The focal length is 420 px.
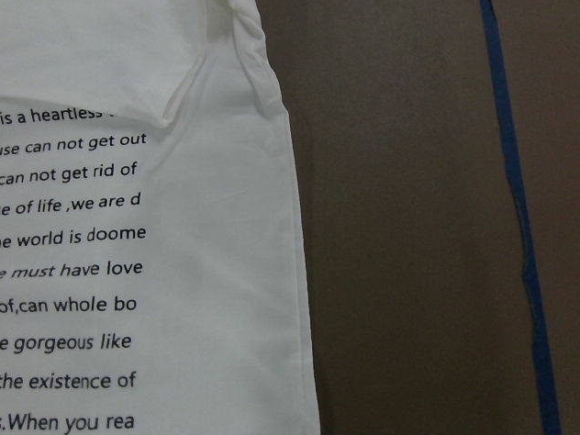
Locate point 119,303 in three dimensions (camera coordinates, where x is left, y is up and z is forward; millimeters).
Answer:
(105, -53, 262)

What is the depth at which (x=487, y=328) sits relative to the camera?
245 millimetres

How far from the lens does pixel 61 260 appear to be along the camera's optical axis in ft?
0.89

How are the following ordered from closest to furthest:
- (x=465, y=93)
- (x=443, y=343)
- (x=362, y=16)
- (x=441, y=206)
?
1. (x=443, y=343)
2. (x=441, y=206)
3. (x=465, y=93)
4. (x=362, y=16)

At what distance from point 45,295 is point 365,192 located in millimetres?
211

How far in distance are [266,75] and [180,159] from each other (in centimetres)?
8.2

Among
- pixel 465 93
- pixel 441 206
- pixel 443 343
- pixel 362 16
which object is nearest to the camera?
pixel 443 343

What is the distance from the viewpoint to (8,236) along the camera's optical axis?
278mm

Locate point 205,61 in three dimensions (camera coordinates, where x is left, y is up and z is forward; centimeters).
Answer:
(6.1, 11.2, 30.4)

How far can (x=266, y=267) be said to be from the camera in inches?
10.29

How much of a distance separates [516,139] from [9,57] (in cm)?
36.5

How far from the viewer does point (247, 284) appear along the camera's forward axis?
0.851ft

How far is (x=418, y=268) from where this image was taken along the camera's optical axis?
257mm

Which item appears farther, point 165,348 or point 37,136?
point 37,136

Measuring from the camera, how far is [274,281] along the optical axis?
10.19 inches

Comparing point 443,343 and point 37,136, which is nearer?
point 443,343

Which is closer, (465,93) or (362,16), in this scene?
(465,93)

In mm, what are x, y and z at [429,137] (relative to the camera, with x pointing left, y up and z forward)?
(-93, 53, 280)

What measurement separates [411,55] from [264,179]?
0.14m

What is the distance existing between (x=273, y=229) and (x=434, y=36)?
0.593ft

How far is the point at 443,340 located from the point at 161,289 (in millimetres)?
171

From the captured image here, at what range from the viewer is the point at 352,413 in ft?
0.78

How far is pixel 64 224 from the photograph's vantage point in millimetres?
278
